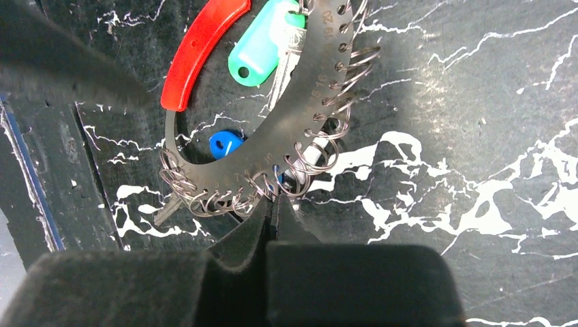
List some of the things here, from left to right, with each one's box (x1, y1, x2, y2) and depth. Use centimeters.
- silver key: [154, 193, 185, 225]; 19.6 cm
- metal key holder ring: [161, 0, 378, 217]; 13.7 cm
- blue key tag: [209, 131, 243, 160]; 17.2 cm
- green key tag: [228, 0, 305, 87]; 14.9 cm
- silver key: [269, 24, 306, 111]; 14.4 cm

